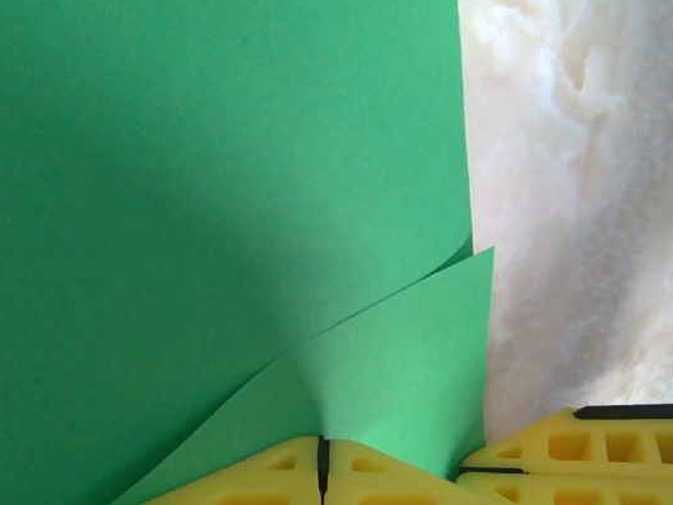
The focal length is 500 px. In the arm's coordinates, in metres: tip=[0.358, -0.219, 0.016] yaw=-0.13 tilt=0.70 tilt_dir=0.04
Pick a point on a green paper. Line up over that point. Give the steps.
Green paper: at (391, 380)
Spot straight below the gripper: (315, 458)
Gap right in the image ≈ 0.019 m
Gap up in the image ≈ 0.011 m
Image right, in the arm's axes = (cos(yaw), sin(yaw)) = (cos(-0.13), sin(-0.13)) = (0.992, -0.130)
Image up, in the arm's axes = (-sin(yaw), cos(yaw)) = (0.130, 0.992)
Move = gap right * image right + gap up * image up = 0.019 * (0.992, -0.130) + 0.011 * (0.130, 0.992) = (0.020, 0.008) m
New position = tip + move = (0.358, -0.219) + (0.020, 0.008) = (0.378, -0.211) m
Distance to move = sqrt(0.020^2 + 0.008^2) = 0.022 m
Already lined up (within 0.02 m)? 0.022 >= 0.02, so no
